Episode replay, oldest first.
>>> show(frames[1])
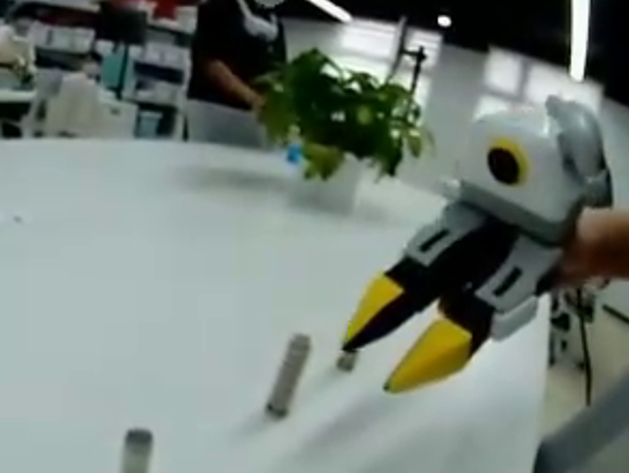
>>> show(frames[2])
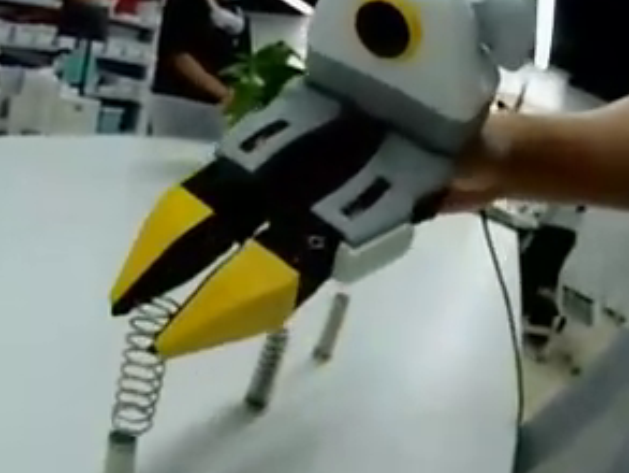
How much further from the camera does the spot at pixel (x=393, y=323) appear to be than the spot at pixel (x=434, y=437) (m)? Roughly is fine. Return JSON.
{"result_m": 0.2}
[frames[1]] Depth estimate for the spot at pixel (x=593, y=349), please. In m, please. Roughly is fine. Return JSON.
{"result_m": 3.1}
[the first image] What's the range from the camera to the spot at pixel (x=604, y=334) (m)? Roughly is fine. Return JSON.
{"result_m": 3.6}
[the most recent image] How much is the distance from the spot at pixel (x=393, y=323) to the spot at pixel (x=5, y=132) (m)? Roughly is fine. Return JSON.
{"result_m": 2.7}
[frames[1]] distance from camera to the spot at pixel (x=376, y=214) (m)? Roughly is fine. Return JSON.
{"result_m": 1.1}
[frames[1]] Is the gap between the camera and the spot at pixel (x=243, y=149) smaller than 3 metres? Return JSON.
{"result": true}
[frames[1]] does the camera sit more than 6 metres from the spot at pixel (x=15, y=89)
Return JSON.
{"result": false}
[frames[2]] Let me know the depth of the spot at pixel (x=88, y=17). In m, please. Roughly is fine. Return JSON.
{"result_m": 3.2}
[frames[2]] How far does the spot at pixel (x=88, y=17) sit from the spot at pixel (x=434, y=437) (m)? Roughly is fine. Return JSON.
{"result_m": 4.0}
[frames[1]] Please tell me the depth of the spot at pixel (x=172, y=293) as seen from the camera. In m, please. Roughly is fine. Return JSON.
{"result_m": 0.4}
